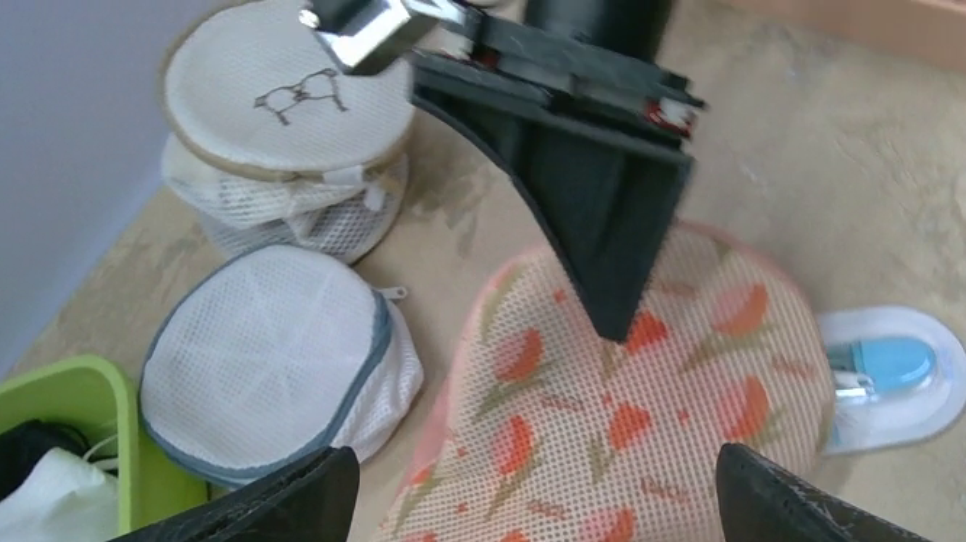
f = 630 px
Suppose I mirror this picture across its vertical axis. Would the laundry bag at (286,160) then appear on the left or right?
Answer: right
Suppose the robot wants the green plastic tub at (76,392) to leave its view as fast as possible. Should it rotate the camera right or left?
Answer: right
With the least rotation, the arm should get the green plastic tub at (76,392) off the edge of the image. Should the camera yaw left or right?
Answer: right
